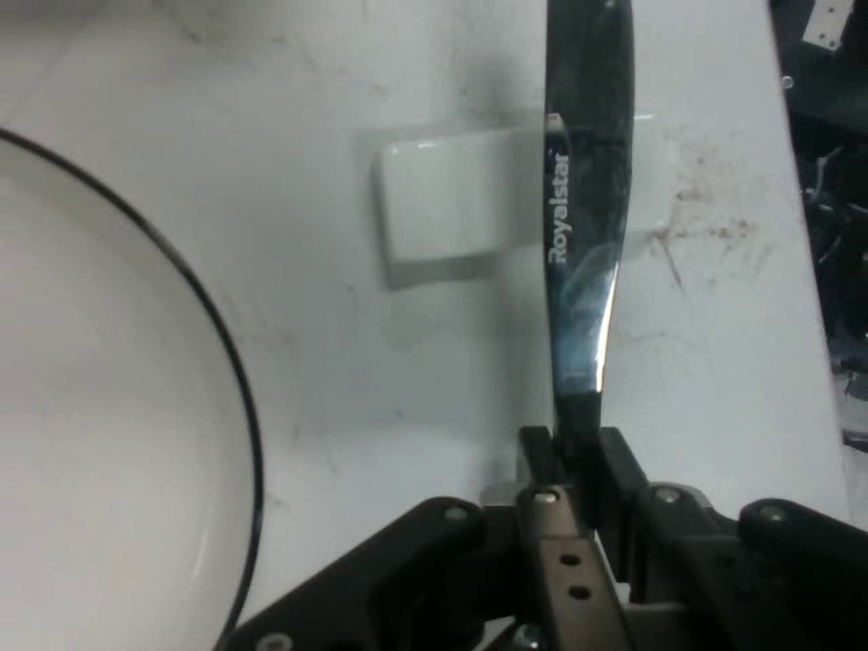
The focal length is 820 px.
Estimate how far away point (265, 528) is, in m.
0.227
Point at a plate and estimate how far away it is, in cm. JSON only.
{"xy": [130, 457], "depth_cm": 22.2}
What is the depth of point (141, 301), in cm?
21.8
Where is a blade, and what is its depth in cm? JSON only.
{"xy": [589, 57], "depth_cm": 17.2}
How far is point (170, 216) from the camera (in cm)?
21.8
